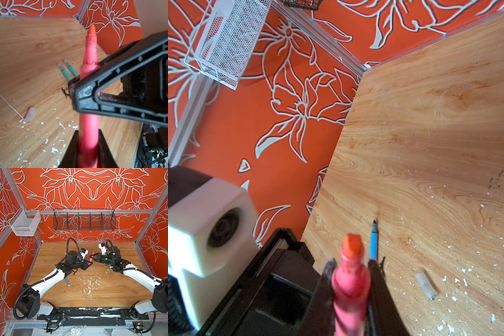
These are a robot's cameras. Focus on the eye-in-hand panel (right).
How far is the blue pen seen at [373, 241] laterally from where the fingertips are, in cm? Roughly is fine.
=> Just about 5 cm to the right.
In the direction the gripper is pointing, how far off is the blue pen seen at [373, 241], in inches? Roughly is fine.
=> 9 in or so.
